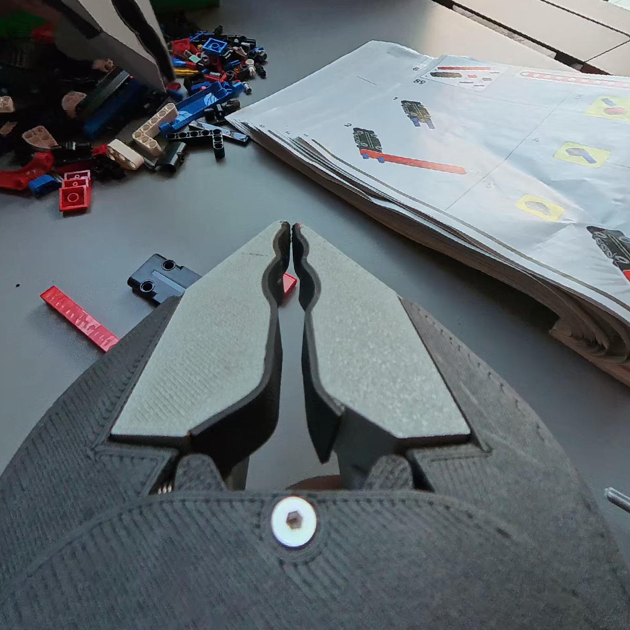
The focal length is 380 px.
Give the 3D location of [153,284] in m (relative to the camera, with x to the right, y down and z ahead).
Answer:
(-0.085, -0.017, 0.190)

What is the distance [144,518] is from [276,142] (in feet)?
0.80

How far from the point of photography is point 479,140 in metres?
0.24

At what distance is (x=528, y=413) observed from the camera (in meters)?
0.07

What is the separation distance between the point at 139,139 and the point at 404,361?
0.817ft

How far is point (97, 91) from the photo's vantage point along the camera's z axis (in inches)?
9.80

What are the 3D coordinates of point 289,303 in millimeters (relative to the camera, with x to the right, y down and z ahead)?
(-14, -7, 200)

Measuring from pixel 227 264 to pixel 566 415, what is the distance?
0.17 meters

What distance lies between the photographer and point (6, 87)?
0.856 feet

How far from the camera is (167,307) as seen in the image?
0.09m

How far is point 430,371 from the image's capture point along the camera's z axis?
0.08 metres

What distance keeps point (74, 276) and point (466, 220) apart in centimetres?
21.4

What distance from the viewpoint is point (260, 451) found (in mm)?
166

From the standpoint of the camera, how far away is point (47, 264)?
0.20 m

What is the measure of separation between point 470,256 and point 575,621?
174mm

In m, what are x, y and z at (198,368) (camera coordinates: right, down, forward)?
(-0.024, 0.010, 0.077)

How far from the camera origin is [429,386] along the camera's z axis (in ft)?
0.26
